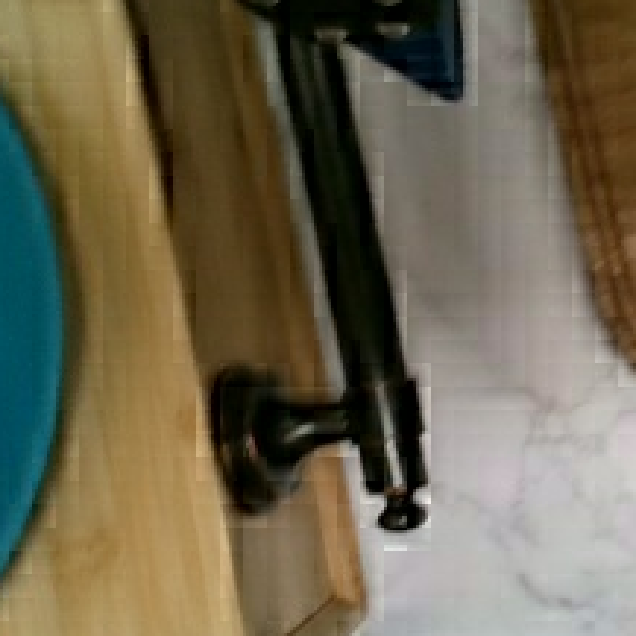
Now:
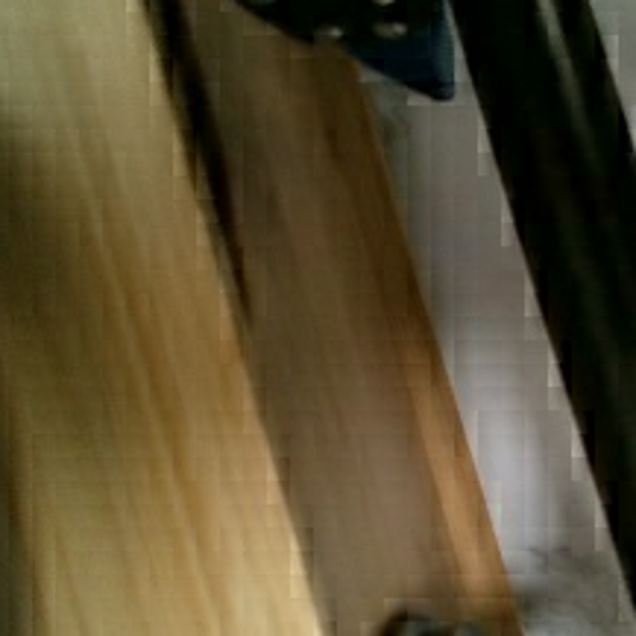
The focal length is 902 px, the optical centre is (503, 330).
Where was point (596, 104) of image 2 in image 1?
[346, 134]
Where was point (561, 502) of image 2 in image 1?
hidden
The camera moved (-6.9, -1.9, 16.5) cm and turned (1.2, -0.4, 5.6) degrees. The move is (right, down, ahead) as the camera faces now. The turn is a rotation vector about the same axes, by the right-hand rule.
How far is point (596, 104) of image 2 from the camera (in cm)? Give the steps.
In image 1: (346, 134)
Lens distortion: small
Corrected for the turn = (346, 134) rotated by (-1.2, 0.4, -5.6) degrees = (336, 170)
Shift in x = 336 - 596 = -260 px
Pixels from centre = 336 - 503 = -167 px
Depth = (focal length * move right - pixels from centre * move ahead) / shift = (902 * (-6.9) - (-167) * 16.5) / (-260) = (-6223.8 - (-2755.5)) / (-260) = -3468.3 / (-260) = 13.3 cm
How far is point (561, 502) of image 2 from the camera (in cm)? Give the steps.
In image 1: hidden, so can't triangulate
Depth ~ 22.1 cm
